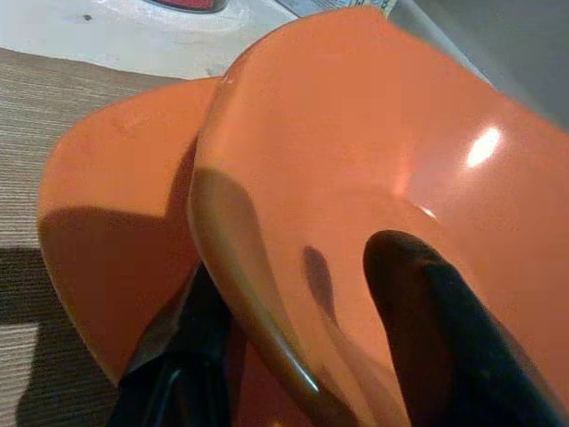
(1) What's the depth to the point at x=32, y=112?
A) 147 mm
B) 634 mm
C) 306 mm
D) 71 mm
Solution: A
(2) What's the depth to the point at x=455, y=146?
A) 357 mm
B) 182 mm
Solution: B
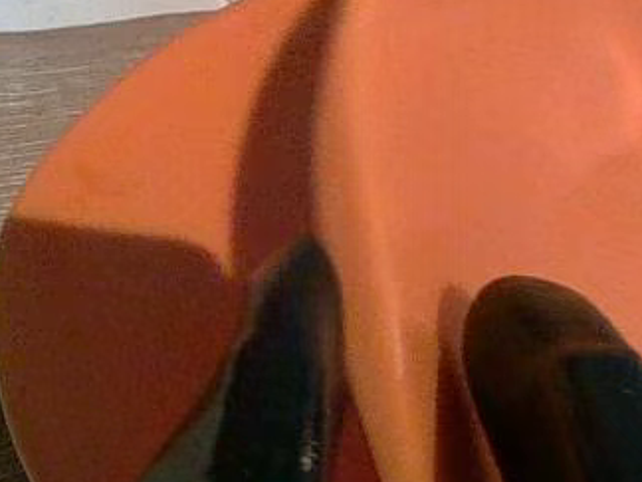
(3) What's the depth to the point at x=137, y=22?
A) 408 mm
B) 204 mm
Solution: B
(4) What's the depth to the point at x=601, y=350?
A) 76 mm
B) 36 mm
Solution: A
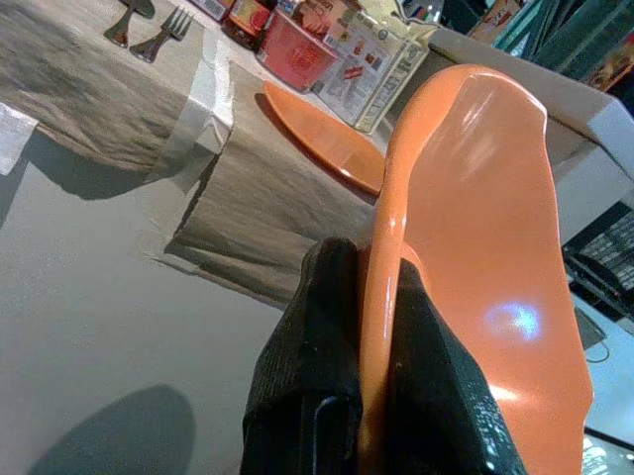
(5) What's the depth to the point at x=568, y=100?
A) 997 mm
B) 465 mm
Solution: B
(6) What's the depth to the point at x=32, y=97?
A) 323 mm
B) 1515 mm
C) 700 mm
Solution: A
